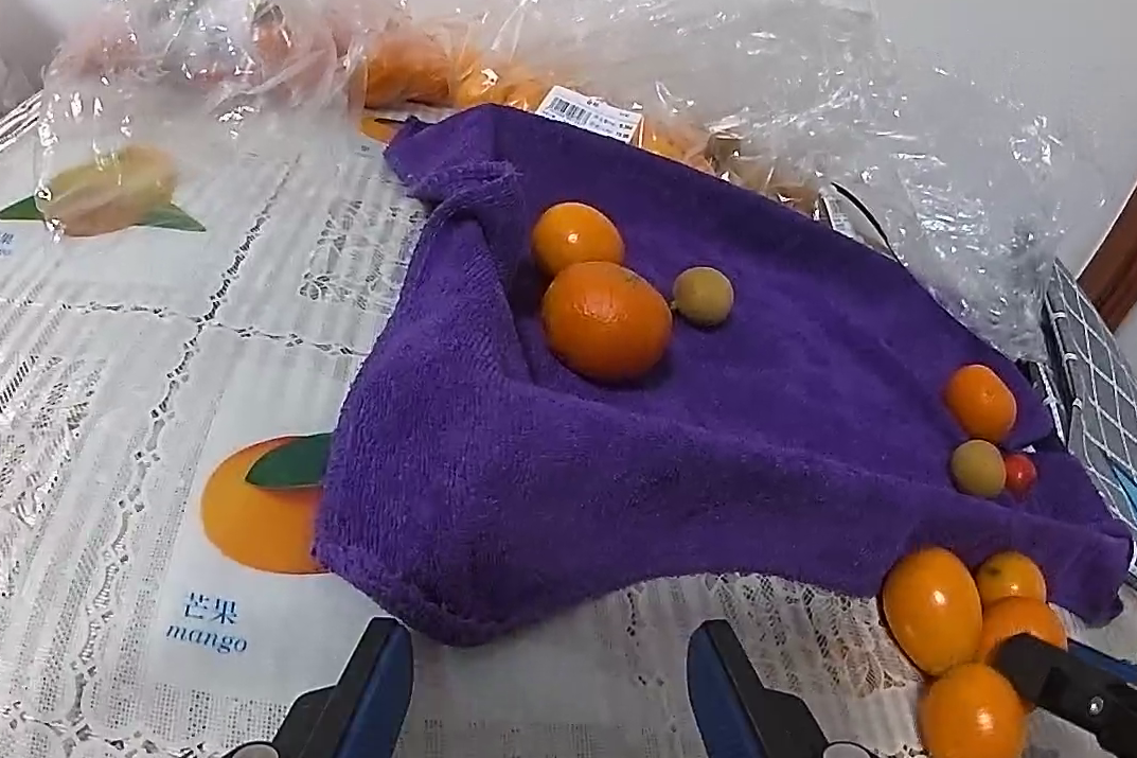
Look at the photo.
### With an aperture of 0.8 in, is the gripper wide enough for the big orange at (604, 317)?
No.

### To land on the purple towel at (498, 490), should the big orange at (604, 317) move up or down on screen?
Down.

